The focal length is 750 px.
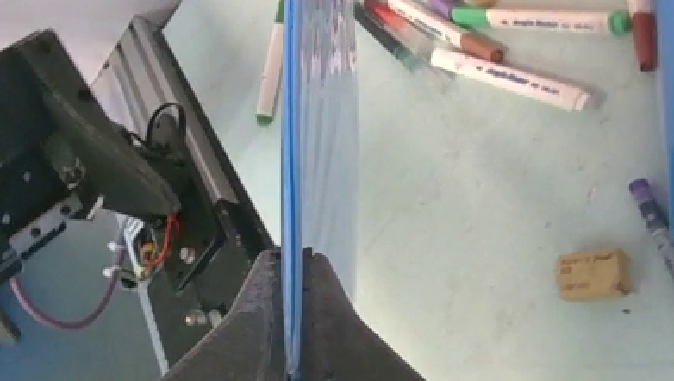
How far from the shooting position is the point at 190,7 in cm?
79.8

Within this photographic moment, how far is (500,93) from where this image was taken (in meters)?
0.454

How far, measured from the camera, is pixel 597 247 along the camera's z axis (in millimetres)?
379

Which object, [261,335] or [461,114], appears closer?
[261,335]

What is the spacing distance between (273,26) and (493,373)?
38.7cm

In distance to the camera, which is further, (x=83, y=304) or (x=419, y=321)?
(x=83, y=304)

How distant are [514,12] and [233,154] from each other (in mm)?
284

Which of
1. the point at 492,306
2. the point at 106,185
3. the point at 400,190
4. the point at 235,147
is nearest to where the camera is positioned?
the point at 106,185

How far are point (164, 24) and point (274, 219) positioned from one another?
1.384ft

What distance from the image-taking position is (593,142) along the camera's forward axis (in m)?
0.400

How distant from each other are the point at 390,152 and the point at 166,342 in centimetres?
26.2

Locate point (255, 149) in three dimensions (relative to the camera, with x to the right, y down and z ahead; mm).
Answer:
(-69, -35, 623)

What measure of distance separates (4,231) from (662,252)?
32.4 cm

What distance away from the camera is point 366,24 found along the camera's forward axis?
55.7cm

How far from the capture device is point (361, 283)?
491 mm

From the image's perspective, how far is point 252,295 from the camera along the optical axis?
116mm

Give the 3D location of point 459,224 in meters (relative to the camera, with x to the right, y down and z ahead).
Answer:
(0.072, 0.020, 0.447)

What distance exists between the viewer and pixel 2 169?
38.0cm

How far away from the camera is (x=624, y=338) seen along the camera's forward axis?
1.170 feet

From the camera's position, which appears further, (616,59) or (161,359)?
(161,359)

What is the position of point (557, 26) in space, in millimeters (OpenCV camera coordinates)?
(126, -94, 432)

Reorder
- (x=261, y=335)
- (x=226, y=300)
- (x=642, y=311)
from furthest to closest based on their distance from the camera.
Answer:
(x=226, y=300) > (x=642, y=311) > (x=261, y=335)

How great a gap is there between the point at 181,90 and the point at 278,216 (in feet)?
0.835
